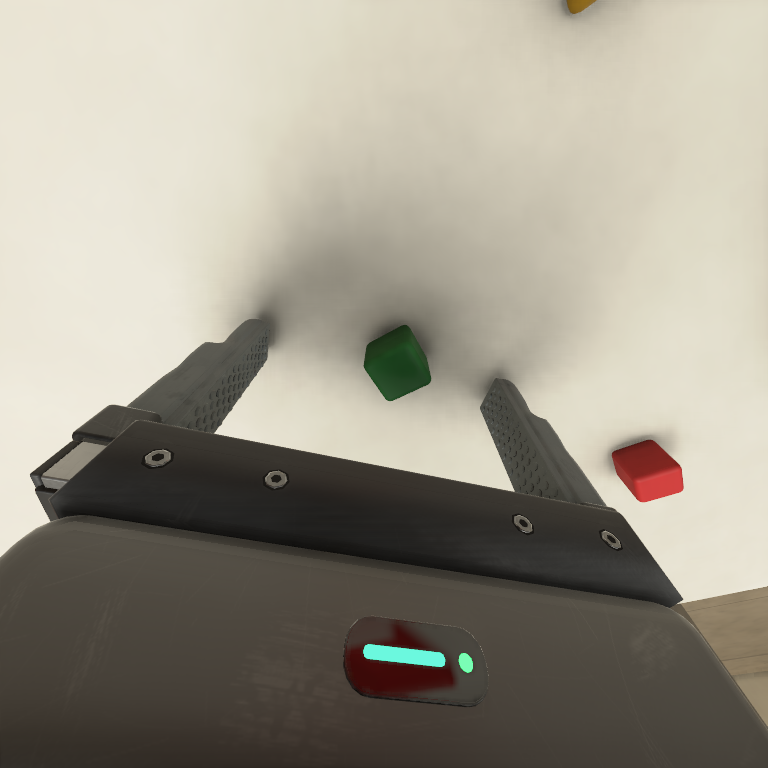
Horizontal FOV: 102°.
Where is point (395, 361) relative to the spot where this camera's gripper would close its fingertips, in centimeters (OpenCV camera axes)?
(0.5, -0.2, -2.1)

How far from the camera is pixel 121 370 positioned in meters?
0.16

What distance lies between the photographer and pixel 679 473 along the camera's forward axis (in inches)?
6.51

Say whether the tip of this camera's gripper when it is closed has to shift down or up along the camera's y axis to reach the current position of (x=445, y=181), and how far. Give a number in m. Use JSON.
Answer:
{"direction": "up", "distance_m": 0.069}

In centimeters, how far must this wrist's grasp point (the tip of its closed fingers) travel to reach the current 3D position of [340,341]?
2.5

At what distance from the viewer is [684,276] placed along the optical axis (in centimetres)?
13.4

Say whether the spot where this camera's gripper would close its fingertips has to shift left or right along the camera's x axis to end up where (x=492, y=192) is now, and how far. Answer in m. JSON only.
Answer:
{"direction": "right", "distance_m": 0.042}

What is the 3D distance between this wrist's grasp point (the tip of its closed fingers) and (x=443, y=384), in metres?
0.04

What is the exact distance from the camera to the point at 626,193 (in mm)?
119

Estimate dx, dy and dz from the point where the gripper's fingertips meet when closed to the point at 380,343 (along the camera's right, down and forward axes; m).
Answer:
(-0.001, -0.011, -0.011)

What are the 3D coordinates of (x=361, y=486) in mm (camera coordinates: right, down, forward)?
(-4, 20, 61)

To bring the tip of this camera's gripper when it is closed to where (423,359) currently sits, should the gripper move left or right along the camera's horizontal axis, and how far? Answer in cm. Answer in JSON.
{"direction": "right", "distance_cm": 1.8}

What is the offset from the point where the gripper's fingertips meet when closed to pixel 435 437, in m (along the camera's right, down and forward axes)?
(0.032, 0.040, 0.033)

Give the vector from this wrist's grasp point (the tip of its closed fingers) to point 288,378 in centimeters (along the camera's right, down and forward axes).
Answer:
(-5.1, 0.5, 1.3)

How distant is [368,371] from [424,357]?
0.03m

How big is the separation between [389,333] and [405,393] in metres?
0.03

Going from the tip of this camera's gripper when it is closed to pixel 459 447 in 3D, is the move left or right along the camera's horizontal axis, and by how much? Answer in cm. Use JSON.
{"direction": "right", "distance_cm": 4.7}

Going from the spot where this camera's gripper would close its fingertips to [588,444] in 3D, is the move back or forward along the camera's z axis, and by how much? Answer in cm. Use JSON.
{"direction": "forward", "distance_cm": 3.5}

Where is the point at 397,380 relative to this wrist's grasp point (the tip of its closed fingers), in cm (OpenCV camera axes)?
(0.7, 0.6, -1.6)

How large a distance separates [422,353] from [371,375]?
0.03 m
